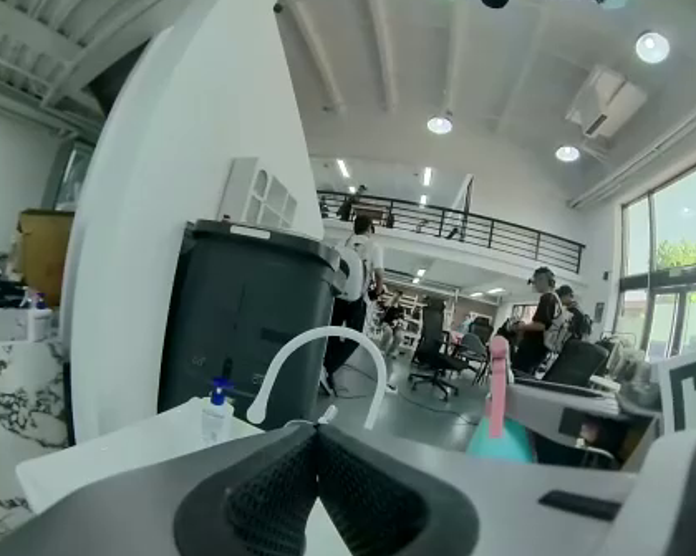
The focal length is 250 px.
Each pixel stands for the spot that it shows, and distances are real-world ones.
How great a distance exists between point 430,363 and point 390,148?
5.139m

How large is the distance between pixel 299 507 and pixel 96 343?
2.622 ft

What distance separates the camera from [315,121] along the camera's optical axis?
6.054 meters

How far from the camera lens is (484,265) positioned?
5528 mm

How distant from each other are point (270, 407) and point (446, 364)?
9.399ft

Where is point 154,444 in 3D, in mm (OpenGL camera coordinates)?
(-395, -345, -357)

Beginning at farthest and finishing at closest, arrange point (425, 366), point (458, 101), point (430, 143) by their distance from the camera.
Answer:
point (430, 143)
point (458, 101)
point (425, 366)

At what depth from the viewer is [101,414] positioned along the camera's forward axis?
0.466m

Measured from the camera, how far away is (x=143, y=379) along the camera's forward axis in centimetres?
62.5

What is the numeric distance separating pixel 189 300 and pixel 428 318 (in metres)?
2.917

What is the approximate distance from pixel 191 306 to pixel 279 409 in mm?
476

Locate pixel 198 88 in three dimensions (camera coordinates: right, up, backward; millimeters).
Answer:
(-466, 646, -638)

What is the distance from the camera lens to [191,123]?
65.9cm

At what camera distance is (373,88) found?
5365 millimetres

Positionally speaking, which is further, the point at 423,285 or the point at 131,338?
the point at 423,285

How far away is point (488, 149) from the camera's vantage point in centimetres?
549.3

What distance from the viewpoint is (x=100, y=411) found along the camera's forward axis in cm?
46.3

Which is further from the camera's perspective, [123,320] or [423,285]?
[423,285]

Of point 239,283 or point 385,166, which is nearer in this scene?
point 239,283

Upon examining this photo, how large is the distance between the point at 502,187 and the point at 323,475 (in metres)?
7.116

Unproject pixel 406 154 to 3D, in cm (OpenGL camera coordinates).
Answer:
(147.4, 301.8, -589.0)

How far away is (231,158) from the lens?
200.1 cm

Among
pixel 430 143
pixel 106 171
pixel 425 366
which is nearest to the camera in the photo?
pixel 106 171
